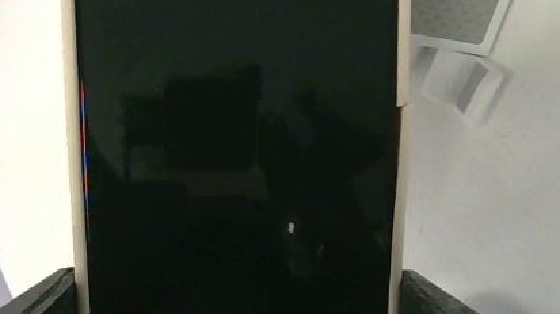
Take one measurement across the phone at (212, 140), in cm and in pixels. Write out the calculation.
True size ≈ 6.6 cm
Endpoints: (72, 140), (407, 140)
Size in pixels = 407 − 72 = 335 px
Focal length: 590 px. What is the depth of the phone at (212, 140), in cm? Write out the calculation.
Distance from the camera = focal length × true size / size in pixels = 590 × 6.6 / 335 = 11.6 cm
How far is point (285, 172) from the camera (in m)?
0.117
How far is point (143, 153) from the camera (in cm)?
11.6
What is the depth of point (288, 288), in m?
0.123
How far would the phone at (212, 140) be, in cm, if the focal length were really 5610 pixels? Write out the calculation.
Distance from the camera = focal length × true size / size in pixels = 5610 × 6.6 / 335 = 110.5 cm
